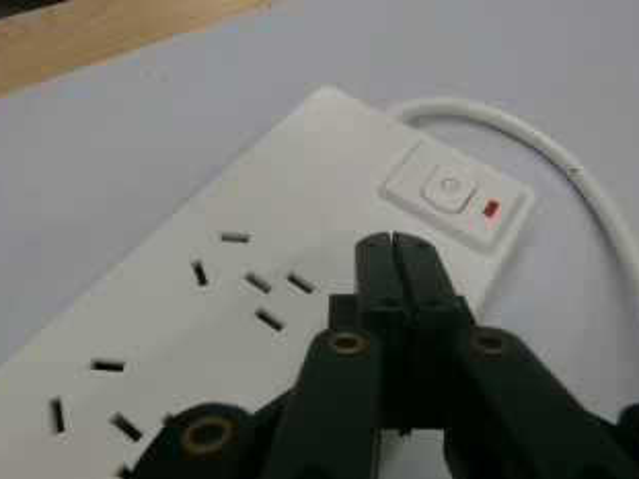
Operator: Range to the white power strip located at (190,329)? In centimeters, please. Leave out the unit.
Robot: 11
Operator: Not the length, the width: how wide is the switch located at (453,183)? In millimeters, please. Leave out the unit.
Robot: 13
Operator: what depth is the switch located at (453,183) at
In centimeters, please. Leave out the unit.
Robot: 14
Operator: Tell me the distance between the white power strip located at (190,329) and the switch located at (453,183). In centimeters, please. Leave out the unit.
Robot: 9
